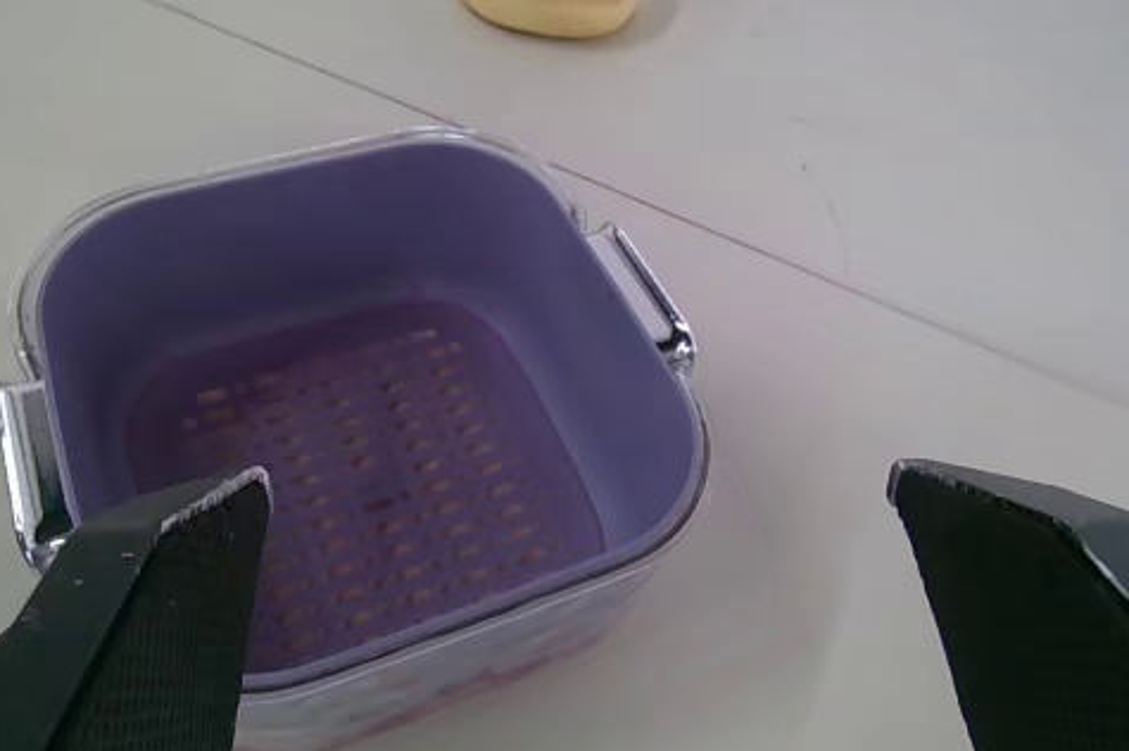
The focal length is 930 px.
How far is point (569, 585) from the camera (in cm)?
18.9
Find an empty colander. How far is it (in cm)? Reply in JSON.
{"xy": [381, 300], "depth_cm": 30.2}
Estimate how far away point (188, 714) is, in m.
0.075
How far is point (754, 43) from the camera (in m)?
0.445
